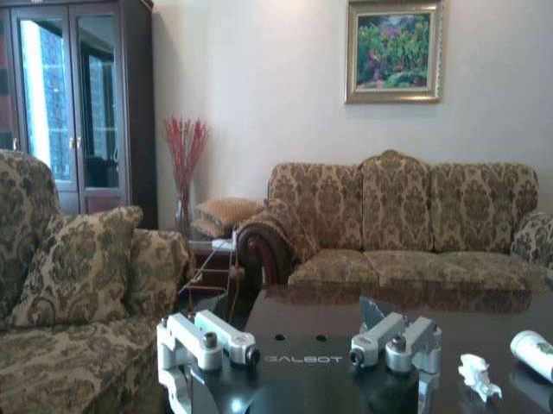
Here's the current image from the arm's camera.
> From where this photo was taken, how far away is the spot at pixel (318, 241)?
a: 226 cm
b: 105 cm
a
> From where this photo was taken, how far away is the spot at pixel (395, 221)?
a: 67 cm
b: 36 cm
c: 122 cm
d: 224 cm
d
> From where this photo was taken, how far away is the spot at pixel (495, 20)?
a: 510 cm
b: 1081 cm
c: 114 cm
d: 241 cm
d
> From where this photo was taken, how far away is the spot at pixel (228, 285)?
a: 93 cm
b: 181 cm
b
> From where this photo was taken, how far away is the spot at pixel (156, 28)?
a: 272 cm
b: 590 cm
a
> From where this photo was taken, how far away is the spot at pixel (303, 103)?
a: 412 cm
b: 166 cm
c: 262 cm
d: 648 cm
c
> How far is the spot at pixel (89, 38) from where the picture was taken?
a: 1033 cm
b: 2161 cm
c: 494 cm
d: 236 cm
d
> distance from the spot at pixel (395, 221) to the spot at pixel (318, 241)?
a: 63 cm
b: 33 cm
a
